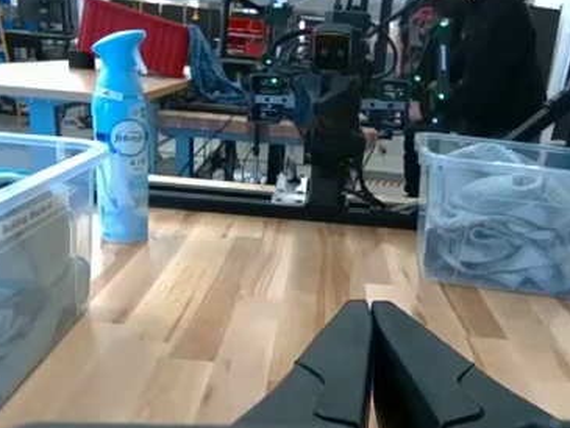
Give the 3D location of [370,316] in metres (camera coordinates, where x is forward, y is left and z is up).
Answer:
(0.093, -0.016, -0.019)

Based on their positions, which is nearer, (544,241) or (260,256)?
(544,241)

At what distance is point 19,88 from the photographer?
1457 millimetres

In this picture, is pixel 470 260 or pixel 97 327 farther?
pixel 470 260

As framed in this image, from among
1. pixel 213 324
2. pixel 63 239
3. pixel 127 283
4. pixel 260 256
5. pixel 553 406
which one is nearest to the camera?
pixel 553 406

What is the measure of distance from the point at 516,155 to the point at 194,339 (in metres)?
0.470

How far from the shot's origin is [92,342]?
1.407ft

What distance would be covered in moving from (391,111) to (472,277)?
0.708ft

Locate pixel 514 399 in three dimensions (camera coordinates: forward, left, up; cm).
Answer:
(6.0, -2.9, -2.3)

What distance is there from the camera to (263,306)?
504mm

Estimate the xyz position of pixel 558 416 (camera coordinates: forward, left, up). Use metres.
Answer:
(0.359, -0.208, -0.154)

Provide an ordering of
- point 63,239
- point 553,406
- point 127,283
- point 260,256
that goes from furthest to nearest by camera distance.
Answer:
point 260,256
point 127,283
point 63,239
point 553,406

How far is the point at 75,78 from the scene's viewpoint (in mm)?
1845

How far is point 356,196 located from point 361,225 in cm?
5.2

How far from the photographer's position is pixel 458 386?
6.4 cm

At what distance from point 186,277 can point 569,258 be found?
1.409 feet

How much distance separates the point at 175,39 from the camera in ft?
7.140

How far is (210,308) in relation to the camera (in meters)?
0.495

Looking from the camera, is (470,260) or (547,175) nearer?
(547,175)

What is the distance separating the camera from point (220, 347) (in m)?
0.432

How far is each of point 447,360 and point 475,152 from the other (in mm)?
613

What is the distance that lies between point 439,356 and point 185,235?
2.050ft

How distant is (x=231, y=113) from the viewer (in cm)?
194.3
